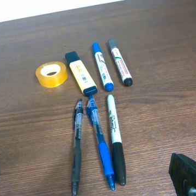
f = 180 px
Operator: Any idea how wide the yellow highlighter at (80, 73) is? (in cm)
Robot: 2.6 centimeters
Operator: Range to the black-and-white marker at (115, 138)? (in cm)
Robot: 22.9 centimeters
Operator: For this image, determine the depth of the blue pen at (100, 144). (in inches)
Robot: 8.9 inches
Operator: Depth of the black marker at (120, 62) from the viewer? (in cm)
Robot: 32.6 centimeters
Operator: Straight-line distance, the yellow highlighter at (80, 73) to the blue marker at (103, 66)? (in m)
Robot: 0.043 meters
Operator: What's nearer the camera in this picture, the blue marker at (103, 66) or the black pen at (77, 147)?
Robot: The black pen
